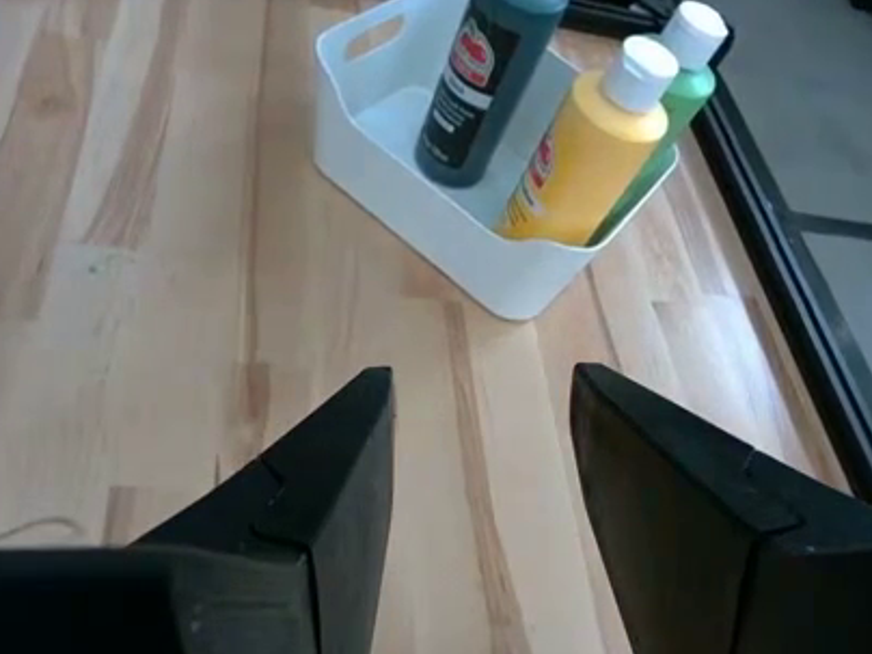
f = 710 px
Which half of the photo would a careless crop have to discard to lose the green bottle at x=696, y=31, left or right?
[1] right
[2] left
[1] right
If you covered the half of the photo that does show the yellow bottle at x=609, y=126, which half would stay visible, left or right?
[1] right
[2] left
[2] left
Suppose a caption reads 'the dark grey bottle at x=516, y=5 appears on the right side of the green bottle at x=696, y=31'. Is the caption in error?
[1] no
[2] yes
[2] yes
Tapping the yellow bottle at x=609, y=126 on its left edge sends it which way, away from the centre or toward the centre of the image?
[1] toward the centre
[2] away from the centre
[2] away from the centre
